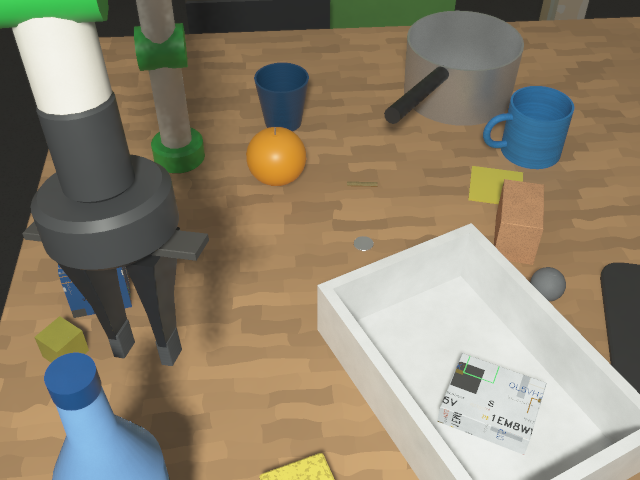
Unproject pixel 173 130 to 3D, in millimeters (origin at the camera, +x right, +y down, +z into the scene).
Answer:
(-194, -145, 1007)

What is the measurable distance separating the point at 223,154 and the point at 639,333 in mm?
588

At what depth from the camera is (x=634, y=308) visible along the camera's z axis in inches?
33.99

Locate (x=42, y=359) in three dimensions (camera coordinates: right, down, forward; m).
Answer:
(-0.301, 0.130, 0.824)

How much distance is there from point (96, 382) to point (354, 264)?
50.6 cm

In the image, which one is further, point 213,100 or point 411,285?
point 213,100

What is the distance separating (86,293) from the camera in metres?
0.50

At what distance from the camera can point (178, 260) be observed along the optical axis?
0.93 meters

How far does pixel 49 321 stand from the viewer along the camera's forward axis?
0.86 meters

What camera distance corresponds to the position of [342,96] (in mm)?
1176

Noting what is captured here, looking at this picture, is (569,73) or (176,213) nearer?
(176,213)

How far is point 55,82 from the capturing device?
39.5cm

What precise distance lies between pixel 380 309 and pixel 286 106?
35.3cm

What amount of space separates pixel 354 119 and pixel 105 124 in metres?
0.74

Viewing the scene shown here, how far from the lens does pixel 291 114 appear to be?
1.08 metres

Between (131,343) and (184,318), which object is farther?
(184,318)

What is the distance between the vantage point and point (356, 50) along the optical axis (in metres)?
1.27
